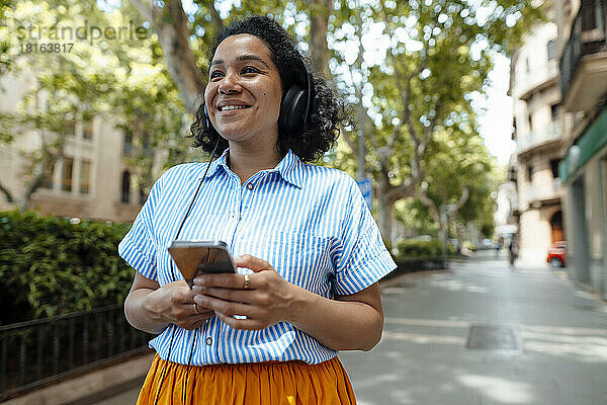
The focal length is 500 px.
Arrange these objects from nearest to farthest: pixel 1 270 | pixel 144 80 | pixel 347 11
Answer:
pixel 1 270
pixel 347 11
pixel 144 80

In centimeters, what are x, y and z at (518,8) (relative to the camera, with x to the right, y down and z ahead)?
(538, -485, 1264)

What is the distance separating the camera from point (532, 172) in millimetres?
35375

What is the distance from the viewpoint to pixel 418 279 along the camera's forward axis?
1966cm

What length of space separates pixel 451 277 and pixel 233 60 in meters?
20.6

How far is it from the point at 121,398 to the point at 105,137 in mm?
27516

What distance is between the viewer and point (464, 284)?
17.8m

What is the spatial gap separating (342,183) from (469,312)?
33.7 feet

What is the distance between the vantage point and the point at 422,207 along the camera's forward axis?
37812 mm

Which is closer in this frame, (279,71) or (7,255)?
(279,71)

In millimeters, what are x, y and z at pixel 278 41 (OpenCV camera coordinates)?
(-81, -526, 1647)

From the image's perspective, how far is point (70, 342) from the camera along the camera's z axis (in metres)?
4.78

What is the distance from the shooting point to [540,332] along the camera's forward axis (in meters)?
8.61

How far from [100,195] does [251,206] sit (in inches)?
1221

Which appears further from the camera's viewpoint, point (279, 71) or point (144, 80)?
point (144, 80)

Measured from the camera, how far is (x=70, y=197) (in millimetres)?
27766

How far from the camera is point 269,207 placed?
1475mm

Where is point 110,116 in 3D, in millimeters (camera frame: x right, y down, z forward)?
(-8236, -3653, 21578)

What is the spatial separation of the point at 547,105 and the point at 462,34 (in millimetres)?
22699

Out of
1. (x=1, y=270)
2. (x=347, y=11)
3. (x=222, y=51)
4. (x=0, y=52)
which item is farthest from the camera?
(x=347, y=11)

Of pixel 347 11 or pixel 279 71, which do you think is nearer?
pixel 279 71

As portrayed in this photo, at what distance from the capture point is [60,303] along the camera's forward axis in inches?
195

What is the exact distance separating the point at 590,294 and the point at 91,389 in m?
13.7
